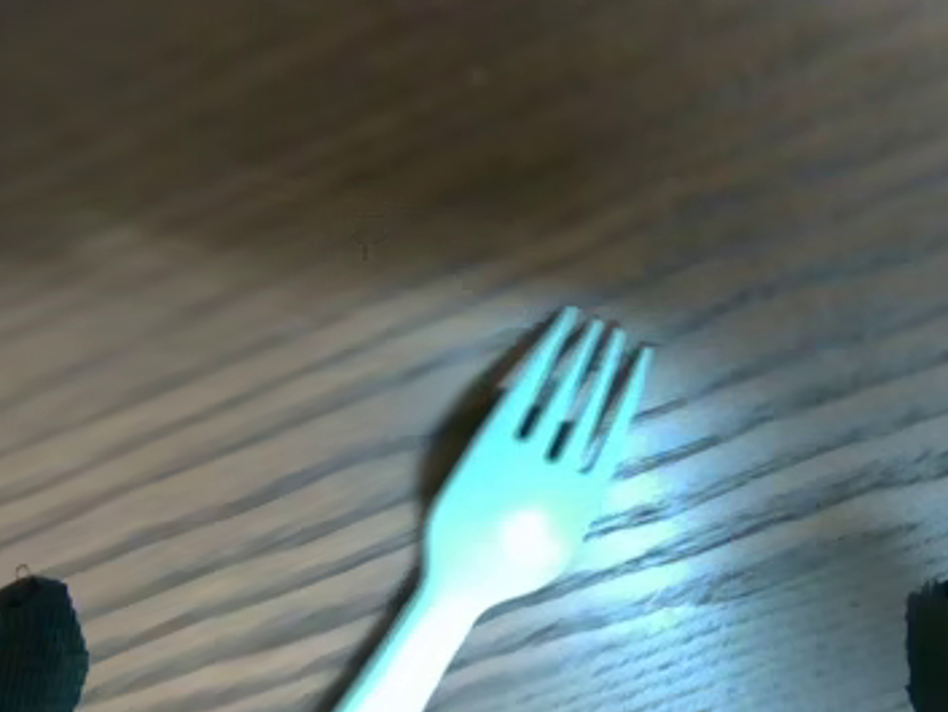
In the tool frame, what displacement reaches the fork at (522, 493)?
0.9cm right, 2.4cm down, 5.6cm forward
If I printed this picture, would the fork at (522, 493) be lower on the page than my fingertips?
nope
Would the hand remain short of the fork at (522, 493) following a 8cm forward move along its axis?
nope
